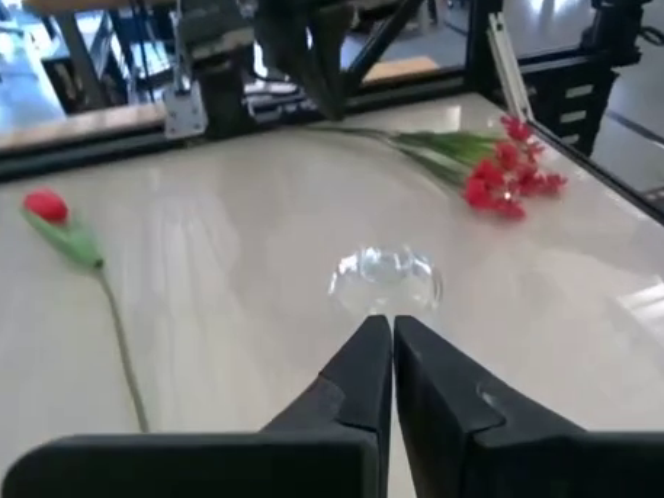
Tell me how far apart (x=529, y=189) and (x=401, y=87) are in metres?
0.295

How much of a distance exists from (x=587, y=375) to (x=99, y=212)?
49.2 cm

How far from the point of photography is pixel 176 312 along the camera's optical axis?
1.292 ft

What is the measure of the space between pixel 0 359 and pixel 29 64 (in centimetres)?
383.1

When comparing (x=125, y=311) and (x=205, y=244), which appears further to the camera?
(x=205, y=244)

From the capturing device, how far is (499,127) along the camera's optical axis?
2.014 feet

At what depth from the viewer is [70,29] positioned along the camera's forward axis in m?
1.559

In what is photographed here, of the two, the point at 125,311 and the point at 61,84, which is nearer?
the point at 125,311

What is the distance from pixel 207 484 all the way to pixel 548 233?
459 mm

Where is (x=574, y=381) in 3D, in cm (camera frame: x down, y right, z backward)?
(9.1, 16.7, -31.6)

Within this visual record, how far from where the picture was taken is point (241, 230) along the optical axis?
477 millimetres

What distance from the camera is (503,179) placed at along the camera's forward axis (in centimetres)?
47.8

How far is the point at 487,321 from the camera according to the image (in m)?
0.363

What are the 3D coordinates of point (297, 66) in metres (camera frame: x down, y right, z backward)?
(-0.140, -0.026, -0.362)

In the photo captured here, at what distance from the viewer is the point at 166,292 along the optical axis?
41.4 centimetres

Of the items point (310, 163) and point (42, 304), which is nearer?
point (42, 304)

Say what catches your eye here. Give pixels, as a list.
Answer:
- clear vase [384,276]

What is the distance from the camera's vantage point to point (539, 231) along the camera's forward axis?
0.443m
